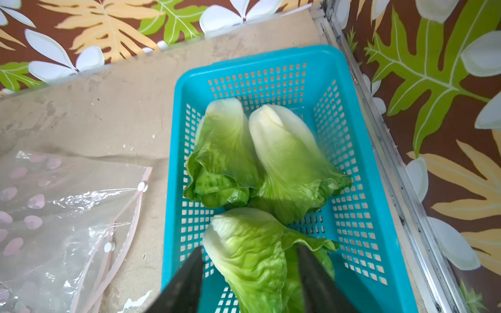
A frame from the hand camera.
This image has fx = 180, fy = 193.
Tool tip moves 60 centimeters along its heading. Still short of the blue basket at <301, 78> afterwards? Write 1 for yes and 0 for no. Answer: 0
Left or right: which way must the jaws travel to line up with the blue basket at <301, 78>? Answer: right
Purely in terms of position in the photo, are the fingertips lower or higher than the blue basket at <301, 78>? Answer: lower
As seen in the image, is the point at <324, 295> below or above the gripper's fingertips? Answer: below
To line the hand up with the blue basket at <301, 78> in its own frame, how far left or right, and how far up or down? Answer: 8.7 centimeters to the right and 6.4 centimeters up
